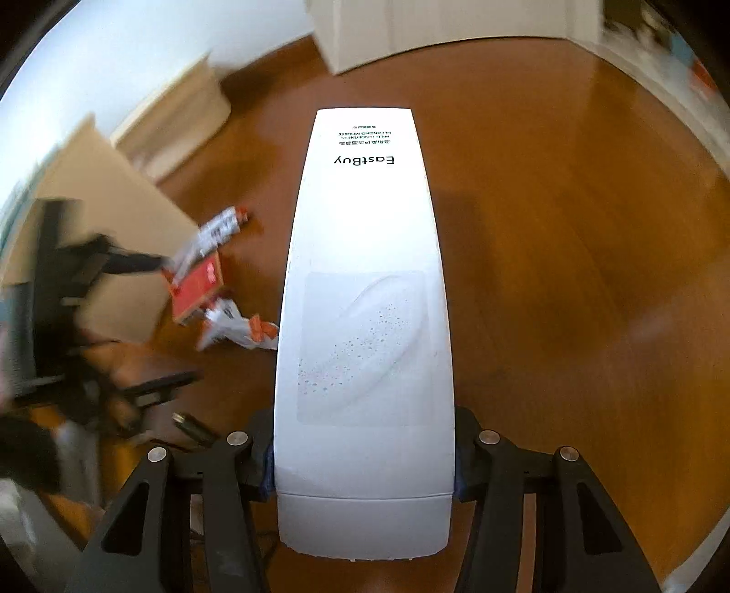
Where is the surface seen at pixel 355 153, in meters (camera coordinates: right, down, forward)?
(-0.003, -0.070, 0.109)

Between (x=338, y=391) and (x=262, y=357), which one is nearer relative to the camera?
(x=338, y=391)

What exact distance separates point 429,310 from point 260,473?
0.068 metres

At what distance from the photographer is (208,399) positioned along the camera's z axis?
0.234 meters

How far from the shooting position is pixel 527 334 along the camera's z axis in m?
0.176

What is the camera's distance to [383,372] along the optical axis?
0.259ft

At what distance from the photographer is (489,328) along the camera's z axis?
0.185 metres

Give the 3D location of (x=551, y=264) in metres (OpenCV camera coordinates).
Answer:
(0.153, -0.039, 0.187)

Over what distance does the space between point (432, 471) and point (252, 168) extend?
0.410m

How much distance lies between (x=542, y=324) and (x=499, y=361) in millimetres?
45

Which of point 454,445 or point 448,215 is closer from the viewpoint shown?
point 454,445

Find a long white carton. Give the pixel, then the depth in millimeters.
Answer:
[365,329], 83 millimeters

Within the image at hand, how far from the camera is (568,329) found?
16.7cm

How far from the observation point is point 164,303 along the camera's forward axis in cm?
31.0

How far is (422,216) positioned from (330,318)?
5.0 centimetres

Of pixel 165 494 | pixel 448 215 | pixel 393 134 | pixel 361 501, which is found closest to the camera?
pixel 165 494

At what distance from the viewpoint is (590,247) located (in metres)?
0.180

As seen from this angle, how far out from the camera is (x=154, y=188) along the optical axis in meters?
0.252
